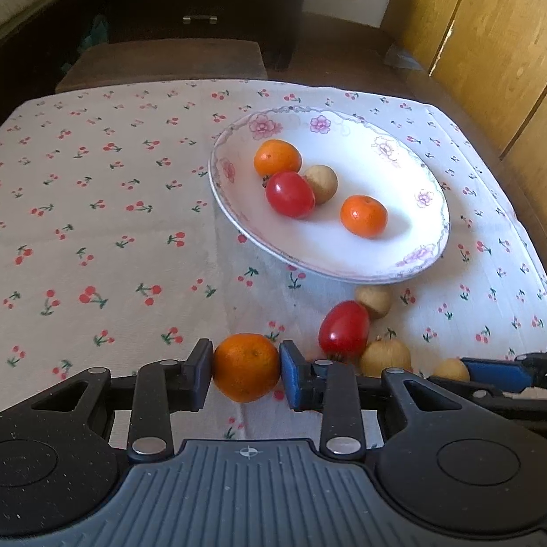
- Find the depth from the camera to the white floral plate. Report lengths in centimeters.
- roughly 27.6 cm
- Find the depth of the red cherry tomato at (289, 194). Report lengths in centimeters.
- roughly 21.8 cm
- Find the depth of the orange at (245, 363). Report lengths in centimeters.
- roughly 13.8 cm
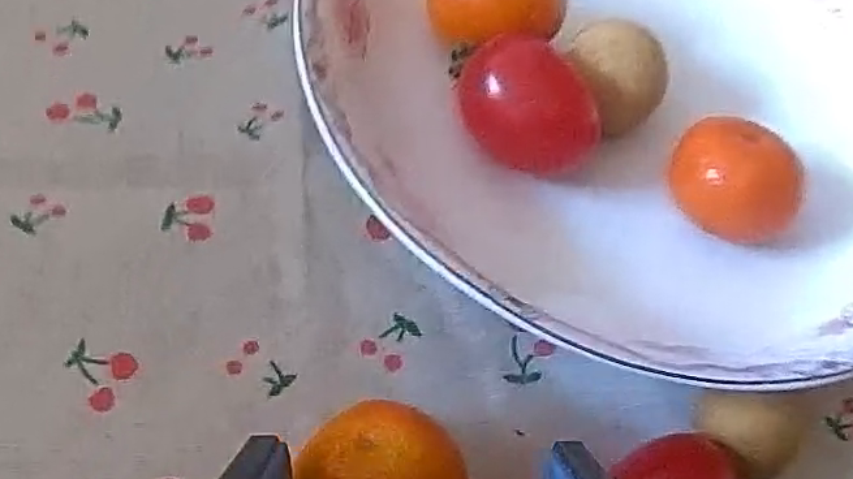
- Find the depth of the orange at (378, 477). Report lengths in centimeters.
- roughly 16.6 cm
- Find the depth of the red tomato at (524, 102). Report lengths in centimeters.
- roughly 22.5 cm
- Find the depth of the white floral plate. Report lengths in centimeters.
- roughly 28.6 cm
